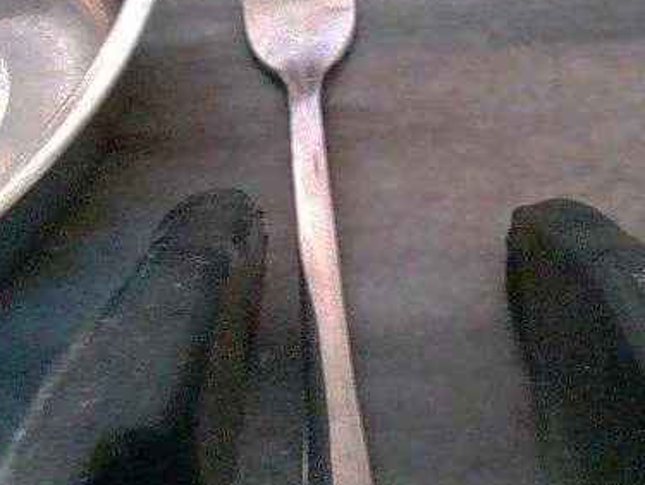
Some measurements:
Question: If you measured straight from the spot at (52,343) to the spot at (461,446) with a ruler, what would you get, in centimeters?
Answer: ~6.0 centimeters

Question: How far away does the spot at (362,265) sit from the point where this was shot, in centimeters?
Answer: ~10.3 centimeters

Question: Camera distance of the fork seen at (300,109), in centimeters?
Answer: ~12.0 centimeters

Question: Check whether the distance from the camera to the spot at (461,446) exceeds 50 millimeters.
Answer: Yes

